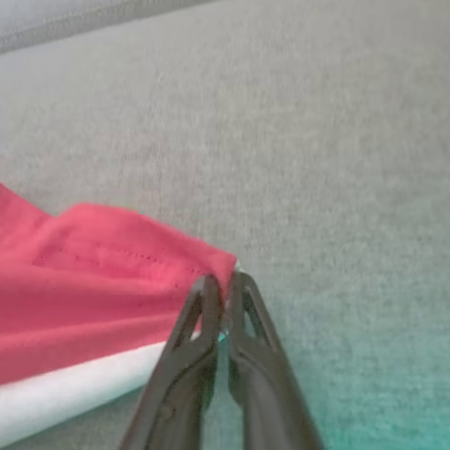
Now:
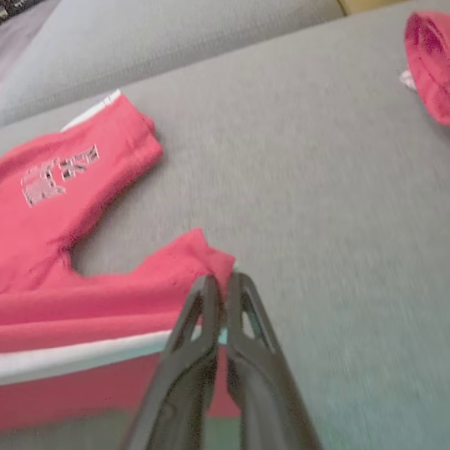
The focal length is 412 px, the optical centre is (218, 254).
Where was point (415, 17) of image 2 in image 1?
out of view
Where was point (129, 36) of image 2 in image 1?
out of view
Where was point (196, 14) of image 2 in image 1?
out of view
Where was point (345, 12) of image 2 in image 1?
out of view
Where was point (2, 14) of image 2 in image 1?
out of view
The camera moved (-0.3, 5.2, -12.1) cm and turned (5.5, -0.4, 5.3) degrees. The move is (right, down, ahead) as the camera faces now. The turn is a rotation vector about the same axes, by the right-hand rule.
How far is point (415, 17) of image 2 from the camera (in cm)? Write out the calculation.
In image 1: out of view, so can't triangulate
Depth by eye ≈ 24.0 cm
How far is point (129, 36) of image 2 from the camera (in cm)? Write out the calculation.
In image 1: out of view, so can't triangulate
Depth by eye ≈ 59.0 cm
